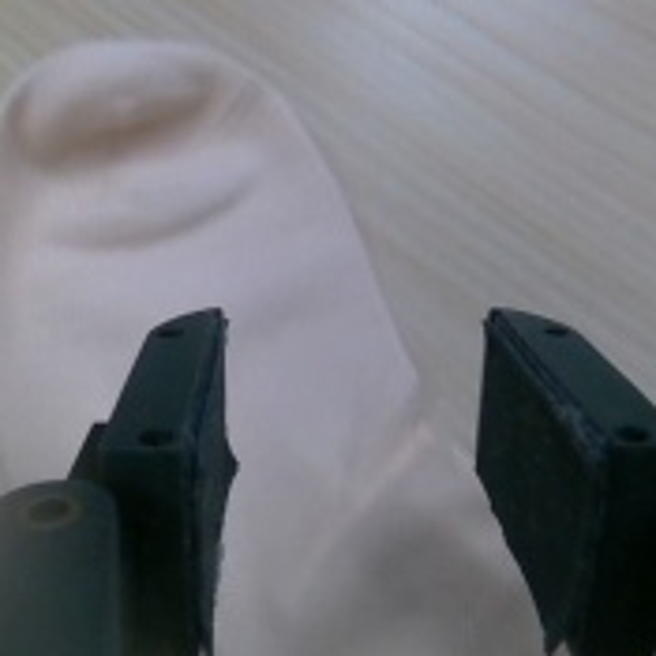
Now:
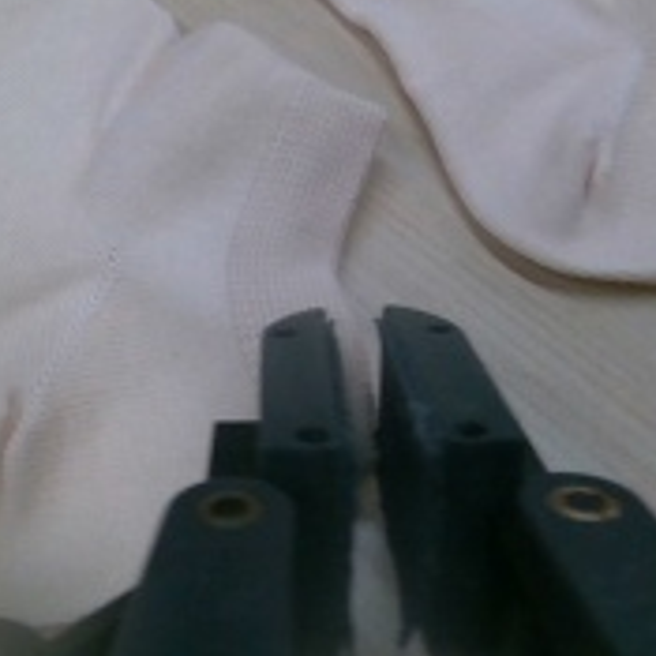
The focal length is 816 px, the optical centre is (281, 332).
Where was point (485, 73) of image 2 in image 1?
hidden
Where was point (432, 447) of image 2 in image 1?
on the gripper
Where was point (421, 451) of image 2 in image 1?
on the gripper
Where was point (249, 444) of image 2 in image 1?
on the gripper
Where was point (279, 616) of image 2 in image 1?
on the gripper
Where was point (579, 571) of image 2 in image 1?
on the gripper
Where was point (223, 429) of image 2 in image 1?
on the gripper
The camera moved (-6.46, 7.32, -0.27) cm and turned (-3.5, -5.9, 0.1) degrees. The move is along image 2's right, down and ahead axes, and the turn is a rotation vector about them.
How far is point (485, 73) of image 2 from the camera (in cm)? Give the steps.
In image 1: hidden, so can't triangulate
Depth by eye ≈ 15.2 cm
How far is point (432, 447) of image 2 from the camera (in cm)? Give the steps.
In image 1: it moves with the camera, so can't triangulate
Depth by eye ≈ 7.6 cm
